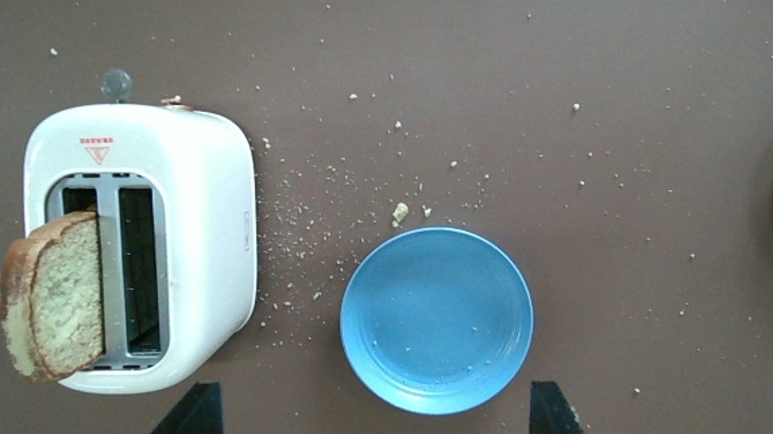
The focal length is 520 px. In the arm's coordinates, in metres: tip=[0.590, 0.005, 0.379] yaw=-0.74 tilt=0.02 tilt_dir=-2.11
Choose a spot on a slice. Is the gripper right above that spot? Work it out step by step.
Slice: at (50, 307)
Spot straight below the gripper: (399, 215)
Error right in the picture: about -0.228 m
Error up in the picture: about -0.028 m
Picture right, in the arm's axes = (cos(yaw), sin(yaw)) = (cos(-0.74), sin(-0.74)) = (0.738, -0.674)
Picture up, in the arm's axes = (-sin(yaw), cos(yaw)) = (0.674, 0.738)
Move = error right * picture right + error up * picture up = -0.228 * (0.738, -0.674) + (-0.028) * (0.674, 0.738) = (-0.187, 0.133) m
New position = tip + move = (0.590, 0.005) + (-0.187, 0.133) = (0.403, 0.138) m
Length of the move = sqrt((-0.187)^2 + 0.133^2) = 0.229 m
Lined up (within 0.02 m)? 0.229 >= 0.02, so no
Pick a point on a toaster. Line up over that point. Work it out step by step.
Toaster: at (165, 173)
Spot straight below the gripper: (399, 215)
Error right in the picture: about -0.167 m
Error up in the picture: about 0.058 m
Picture right, in the arm's axes = (cos(yaw), sin(yaw)) = (cos(-0.74), sin(-0.74)) = (0.738, -0.674)
Picture up, in the arm's axes = (-sin(yaw), cos(yaw)) = (0.674, 0.738)
Move = error right * picture right + error up * picture up = -0.167 * (0.738, -0.674) + 0.058 * (0.674, 0.738) = (-0.084, 0.155) m
New position = tip + move = (0.590, 0.005) + (-0.084, 0.155) = (0.506, 0.160) m
Length of the move = sqrt((-0.084)^2 + 0.155^2) = 0.176 m
Already lined up (within 0.02 m)? 0.176 >= 0.02, so no
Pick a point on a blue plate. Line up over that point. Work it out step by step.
Blue plate: at (437, 317)
Spot straight below the gripper: (399, 215)
Error right in the picture: about 0.038 m
Error up in the picture: about -0.107 m
Picture right, in the arm's axes = (cos(yaw), sin(yaw)) = (cos(-0.74), sin(-0.74)) = (0.738, -0.674)
Picture up, in the arm's axes = (-sin(yaw), cos(yaw)) = (0.674, 0.738)
Move = error right * picture right + error up * picture up = 0.038 * (0.738, -0.674) + (-0.107) * (0.674, 0.738) = (-0.044, -0.105) m
New position = tip + move = (0.590, 0.005) + (-0.044, -0.105) = (0.546, -0.100) m
Length of the move = sqrt((-0.044)^2 + (-0.105)^2) = 0.114 m
Already lined up (within 0.02 m)? 0.114 >= 0.02, so no
